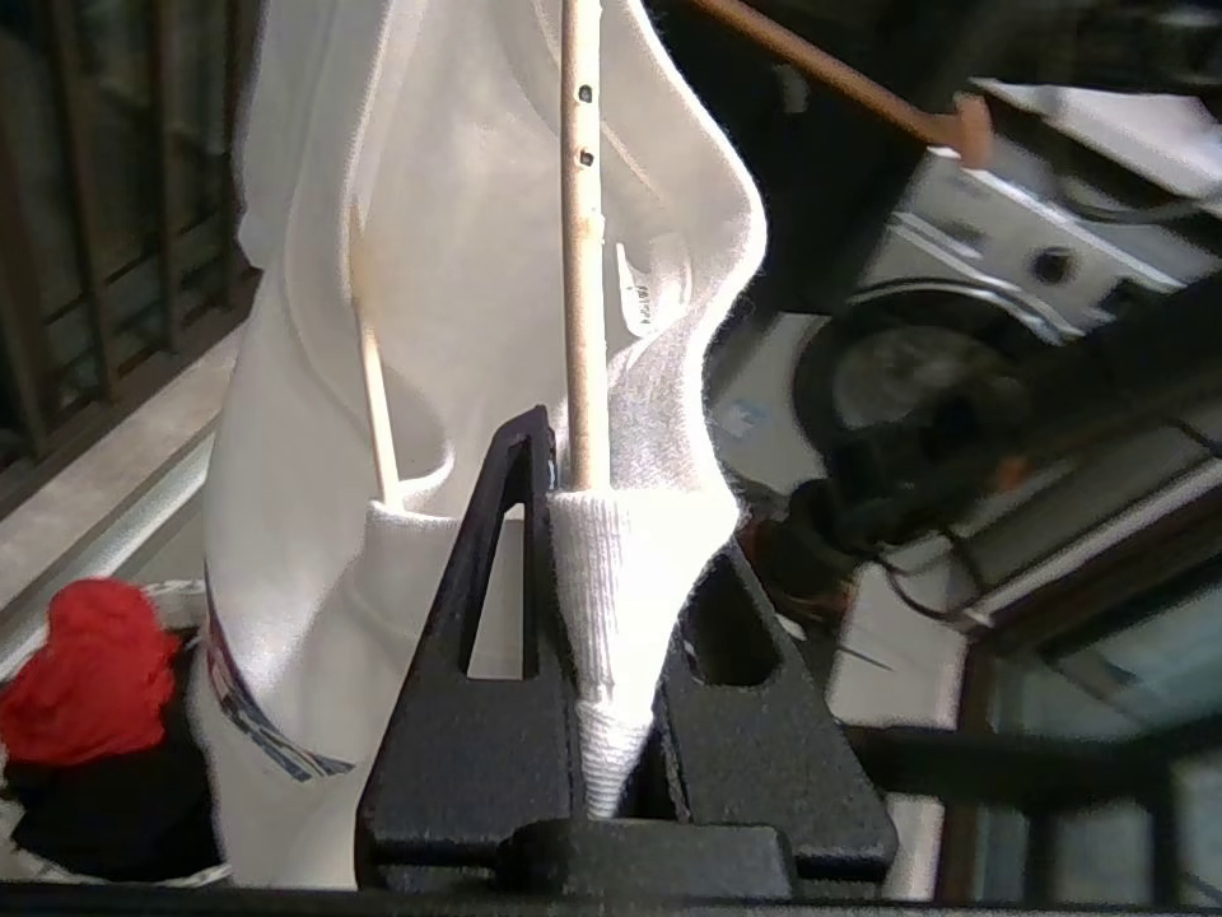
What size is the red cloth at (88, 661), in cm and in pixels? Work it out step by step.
True size ≈ 19.8 cm
Opposite edges: (74, 765), (100, 580)
Apparent size = √((100 − 74)² + (765 − 580)²) = 187 px
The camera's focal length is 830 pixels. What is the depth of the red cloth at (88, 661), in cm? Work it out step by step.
Depth = focal length × true size / apparent size = 830 × 19.8 / 187 = 87.9 cm
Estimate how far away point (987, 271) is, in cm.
113.7
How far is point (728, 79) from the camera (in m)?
0.67
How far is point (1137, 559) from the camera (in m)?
1.26
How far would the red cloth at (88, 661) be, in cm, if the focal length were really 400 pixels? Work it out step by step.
Depth = focal length × true size / apparent size = 400 × 19.8 / 187 = 42.4 cm
